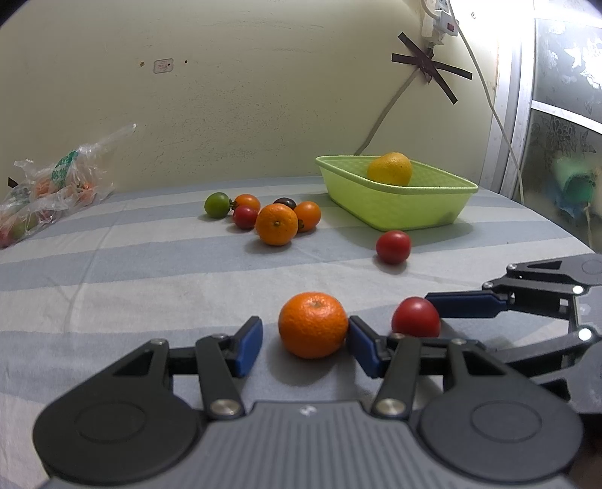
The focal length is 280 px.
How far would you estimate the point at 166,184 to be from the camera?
441 millimetres

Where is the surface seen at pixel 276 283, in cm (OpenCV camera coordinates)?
(-2.3, 1.9, 20.8)

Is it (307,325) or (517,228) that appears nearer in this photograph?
(307,325)

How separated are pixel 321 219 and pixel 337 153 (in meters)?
0.26

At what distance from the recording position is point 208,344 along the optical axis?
0.10m

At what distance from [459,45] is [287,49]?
40.4cm

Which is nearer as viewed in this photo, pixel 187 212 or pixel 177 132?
pixel 187 212

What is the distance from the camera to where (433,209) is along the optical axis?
0.28 meters

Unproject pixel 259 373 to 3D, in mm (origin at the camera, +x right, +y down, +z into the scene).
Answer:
(-26, 62, 140)

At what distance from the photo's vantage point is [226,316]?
0.17 meters

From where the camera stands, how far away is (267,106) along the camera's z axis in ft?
1.40

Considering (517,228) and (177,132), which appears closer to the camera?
(517,228)

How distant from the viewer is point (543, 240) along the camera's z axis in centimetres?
30.7

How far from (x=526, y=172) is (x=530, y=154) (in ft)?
0.17

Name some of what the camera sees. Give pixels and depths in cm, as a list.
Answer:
- blue-and-white striped cloth (151, 286): 19.4 cm
- round orange mandarin (313, 324): 13.7 cm

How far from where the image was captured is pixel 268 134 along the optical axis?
0.45 m

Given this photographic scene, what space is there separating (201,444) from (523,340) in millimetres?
215

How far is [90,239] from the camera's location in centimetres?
25.5
